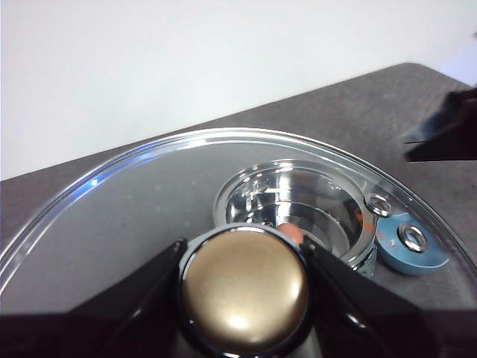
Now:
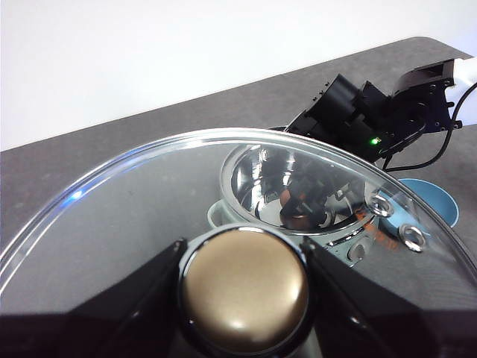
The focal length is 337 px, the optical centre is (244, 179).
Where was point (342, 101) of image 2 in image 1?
moved
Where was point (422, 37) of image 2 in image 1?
[410, 63]
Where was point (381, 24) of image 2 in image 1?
[371, 52]
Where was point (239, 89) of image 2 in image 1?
[233, 117]
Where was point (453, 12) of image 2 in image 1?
[441, 38]
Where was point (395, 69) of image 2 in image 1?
[386, 96]
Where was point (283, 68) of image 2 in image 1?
[276, 96]
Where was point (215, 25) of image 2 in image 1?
[208, 56]
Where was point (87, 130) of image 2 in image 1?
[80, 160]
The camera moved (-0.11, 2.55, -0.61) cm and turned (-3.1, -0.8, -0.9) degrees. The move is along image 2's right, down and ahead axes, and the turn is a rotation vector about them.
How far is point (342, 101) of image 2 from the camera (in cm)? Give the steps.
In image 1: it moved, so can't triangulate
Depth by eye ≈ 37.1 cm
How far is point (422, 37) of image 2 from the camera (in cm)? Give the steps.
In image 1: (410, 63)
Lens distortion: small
With the camera's turn undone = (410, 63) rotated by (3.1, 0.8, 0.9) degrees = (421, 44)
Parallax in y = 44 − 37 = 7 px, too small to triangulate
Depth by eye ≈ 110.9 cm
